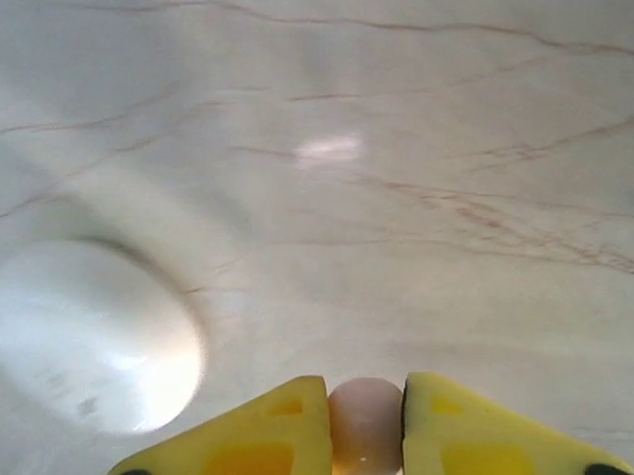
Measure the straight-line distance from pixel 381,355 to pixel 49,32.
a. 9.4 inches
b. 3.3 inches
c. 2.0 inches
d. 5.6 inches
b.

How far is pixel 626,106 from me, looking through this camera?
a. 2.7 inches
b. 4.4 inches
a.

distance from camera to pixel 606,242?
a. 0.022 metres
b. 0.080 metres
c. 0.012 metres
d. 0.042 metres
b.

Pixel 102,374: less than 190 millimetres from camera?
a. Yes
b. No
a.

